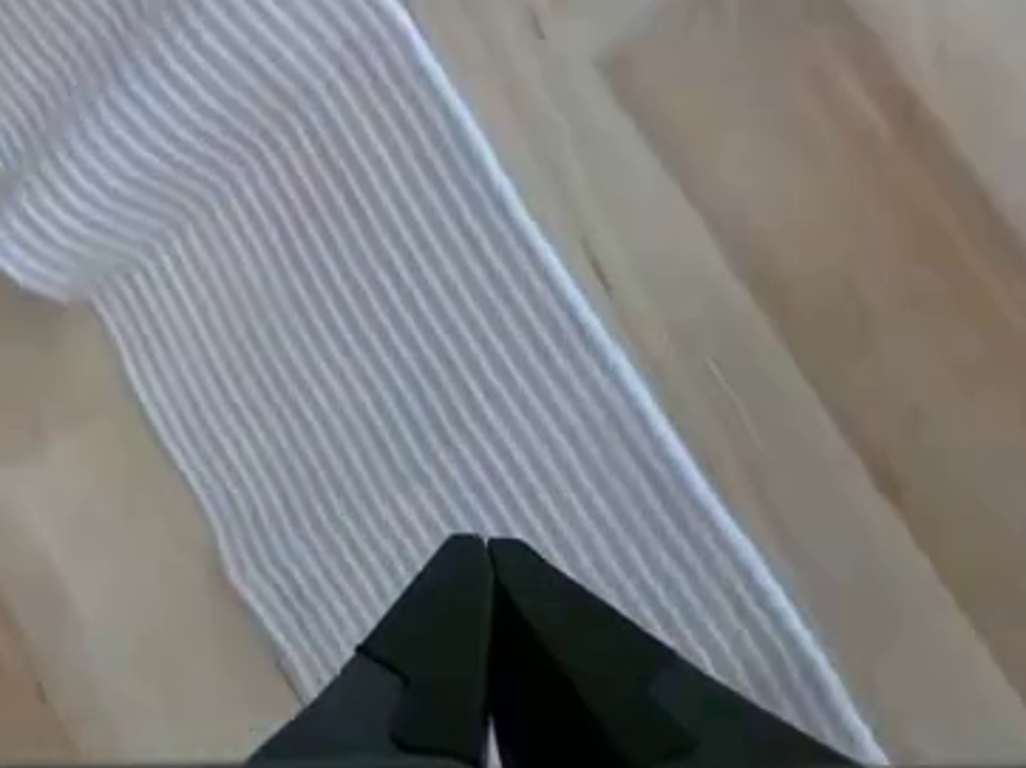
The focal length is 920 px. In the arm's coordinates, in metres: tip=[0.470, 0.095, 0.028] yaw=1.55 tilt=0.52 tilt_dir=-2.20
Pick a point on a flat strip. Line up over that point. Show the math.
Flat strip: pixel (358, 389)
Where the gripper would land: (562, 527)
Gap right in the image ≈ -0.033 m
Gap up in the image ≈ 0.020 m
Image right, in the arm's axes = (cos(yaw), sin(yaw)) = (cos(1.55), sin(1.55)) = (0.021, 1.000)
Image up, in the arm's axes = (-sin(yaw), cos(yaw)) = (-1.000, 0.021)
Move = gap right * image right + gap up * image up = -0.033 * (0.021, 1.000) + 0.020 * (-1.000, 0.021) = (-0.021, -0.033) m
Goal = tip + move = (0.470, 0.095) + (-0.021, -0.033) = (0.449, 0.062) m
Distance to move = sqrt((-0.021)^2 + (-0.033)^2) = 0.039 m
Lined up to begin with (within 0.02 m)? 0.039 >= 0.02, so no
